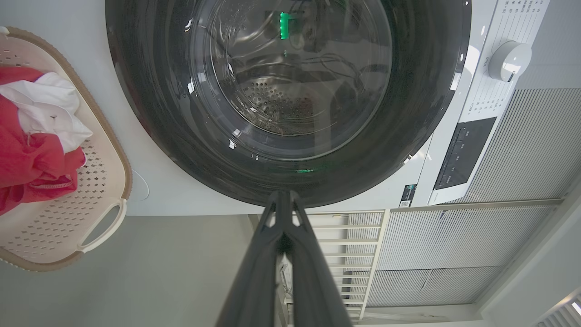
The z-distance from the camera to the spot at (x=226, y=149) is 16.2 in.
Seen from the camera, the spot at (x=55, y=10) lies at a depth of 13.0 in.
The spot at (x=332, y=203) is at a depth of 17.3 in.
Between the spot at (x=125, y=256) and the spot at (x=303, y=158), the lens is nearest to the spot at (x=303, y=158).
